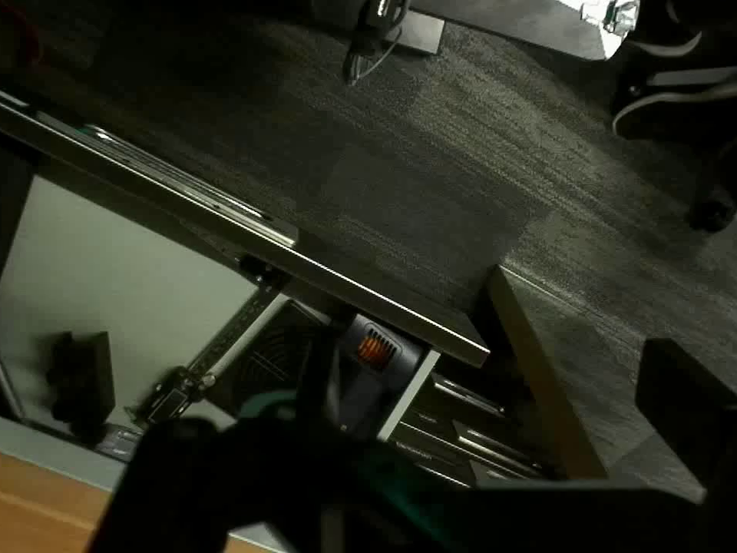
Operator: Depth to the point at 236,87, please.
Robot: Approx. 124 centimetres.
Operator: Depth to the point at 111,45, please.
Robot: Approx. 120 centimetres.
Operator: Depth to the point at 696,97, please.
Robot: Approx. 114 centimetres.
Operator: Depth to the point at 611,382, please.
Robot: Approx. 152 centimetres.
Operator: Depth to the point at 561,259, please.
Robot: Approx. 140 centimetres.
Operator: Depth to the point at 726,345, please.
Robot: Approx. 149 centimetres.
